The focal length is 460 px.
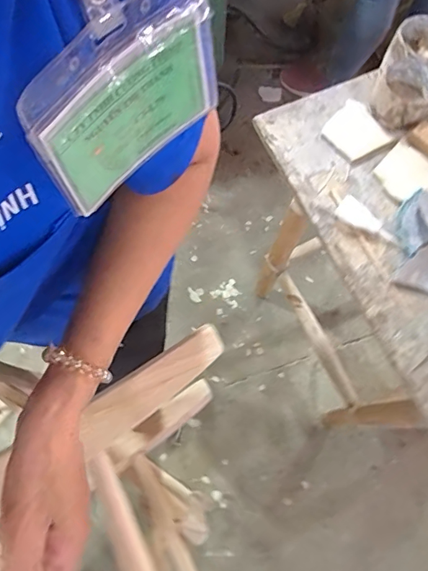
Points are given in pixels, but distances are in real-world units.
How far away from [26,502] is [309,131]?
1.869 ft

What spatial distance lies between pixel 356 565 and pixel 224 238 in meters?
0.856

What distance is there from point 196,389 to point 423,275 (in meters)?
0.387

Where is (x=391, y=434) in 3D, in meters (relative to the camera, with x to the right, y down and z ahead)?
(0.434, 0.363, 1.174)

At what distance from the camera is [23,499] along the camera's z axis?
0.267 meters

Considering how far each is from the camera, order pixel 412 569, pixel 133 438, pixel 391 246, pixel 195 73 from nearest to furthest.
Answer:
pixel 195 73
pixel 391 246
pixel 133 438
pixel 412 569

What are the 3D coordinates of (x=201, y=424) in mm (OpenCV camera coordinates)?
(-32, 344, 1169)

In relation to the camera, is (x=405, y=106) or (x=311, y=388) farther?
(x=311, y=388)

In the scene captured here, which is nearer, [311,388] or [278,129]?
[278,129]

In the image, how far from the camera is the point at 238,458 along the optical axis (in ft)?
3.749

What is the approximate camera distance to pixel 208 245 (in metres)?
1.311

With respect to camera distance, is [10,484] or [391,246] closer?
[10,484]

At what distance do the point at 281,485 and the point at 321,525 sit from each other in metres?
0.122

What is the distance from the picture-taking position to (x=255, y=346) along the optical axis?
122.6 centimetres

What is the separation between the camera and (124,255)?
0.316m

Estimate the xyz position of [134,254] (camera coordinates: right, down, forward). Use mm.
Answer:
(-55, -22, 316)

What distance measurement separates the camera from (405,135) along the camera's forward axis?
64.4cm

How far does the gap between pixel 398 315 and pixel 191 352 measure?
0.956ft

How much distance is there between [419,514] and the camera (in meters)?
1.152

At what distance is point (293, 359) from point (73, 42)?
3.673 feet

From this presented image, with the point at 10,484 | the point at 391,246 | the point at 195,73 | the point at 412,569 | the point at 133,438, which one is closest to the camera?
the point at 195,73

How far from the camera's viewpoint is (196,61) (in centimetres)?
21.5

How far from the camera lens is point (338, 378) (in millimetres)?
976
